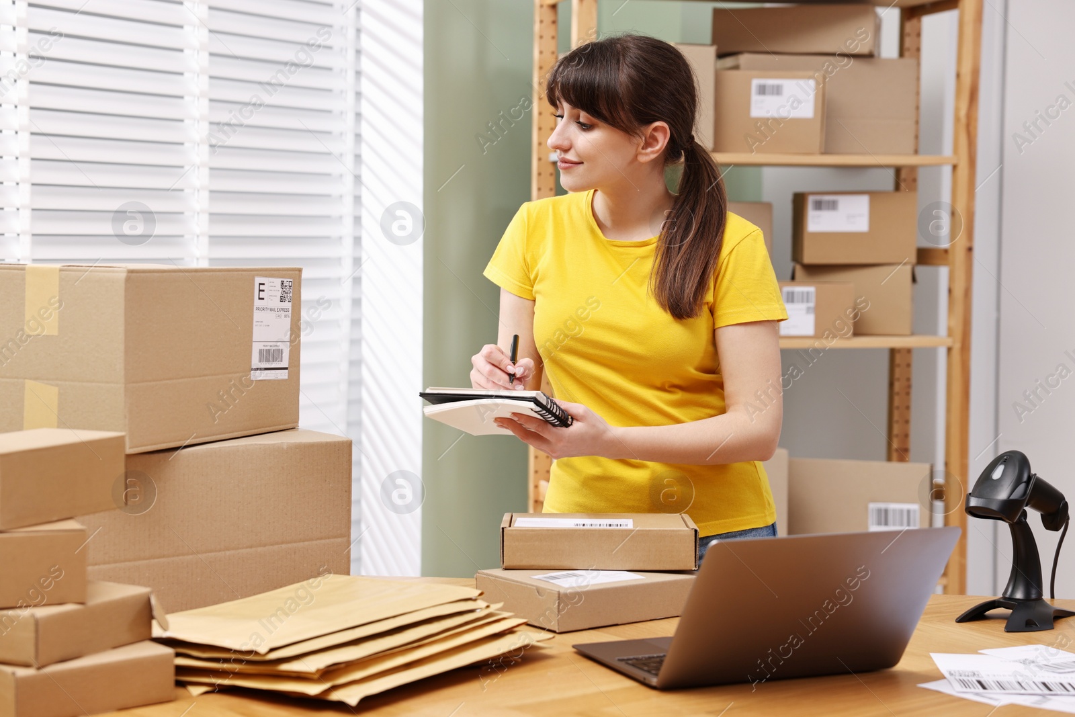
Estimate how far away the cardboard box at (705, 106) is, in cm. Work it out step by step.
Opposite edges: (707, 44), (707, 150)
Real size ~ 25.6 cm
Size in pixels = 150 - 44 = 106 px
Focal length ~ 950 px
Depth = focal length * real size / size in pixels = 950 * 25.6 / 106 = 229.4 cm
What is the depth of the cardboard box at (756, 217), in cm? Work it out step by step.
Opposite edges: (770, 202), (770, 258)
Real size ~ 14.6 cm
Size in pixels = 258 - 202 = 56 px
Depth = focal length * real size / size in pixels = 950 * 14.6 / 56 = 247.7 cm
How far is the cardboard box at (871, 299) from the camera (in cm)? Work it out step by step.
Opposite edges: (794, 278), (914, 278)
Real size ~ 31.4 cm
Size in pixels = 914 - 794 = 120 px
Depth = focal length * real size / size in pixels = 950 * 31.4 / 120 = 248.6 cm
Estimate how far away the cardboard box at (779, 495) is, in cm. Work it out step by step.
Opposite edges: (778, 447), (777, 534)
Real size ~ 22.4 cm
Size in pixels = sqrt((778 - 777)**2 + (534 - 447)**2) = 87 px
Depth = focal length * real size / size in pixels = 950 * 22.4 / 87 = 244.6 cm
